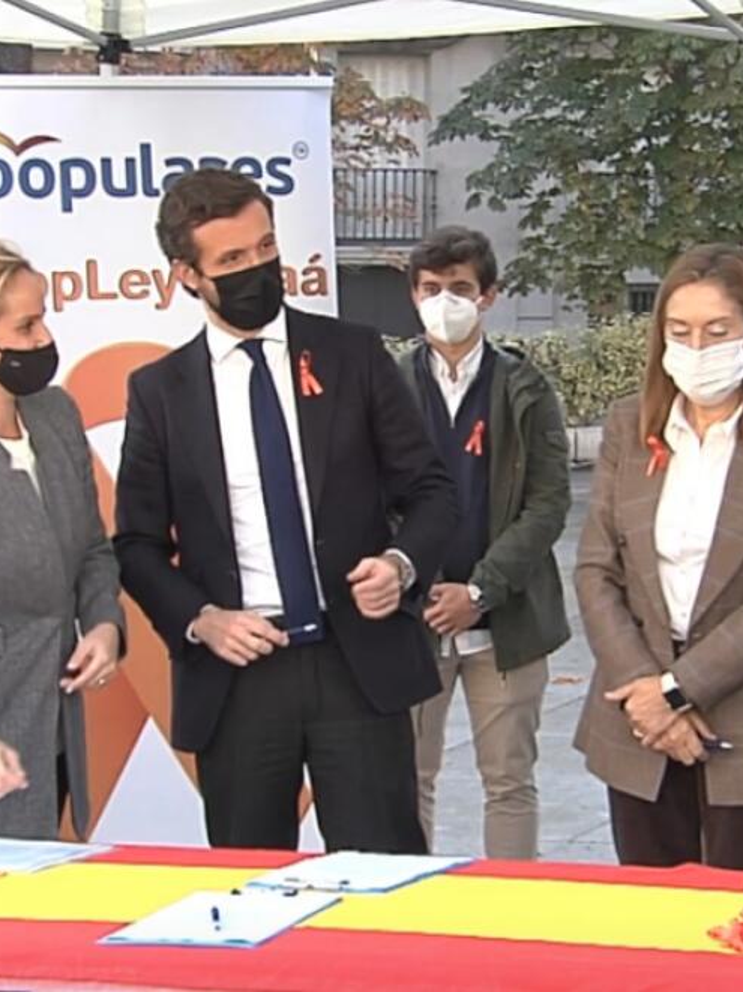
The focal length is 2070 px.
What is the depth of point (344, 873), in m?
3.041
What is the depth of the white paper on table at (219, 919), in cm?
275.0
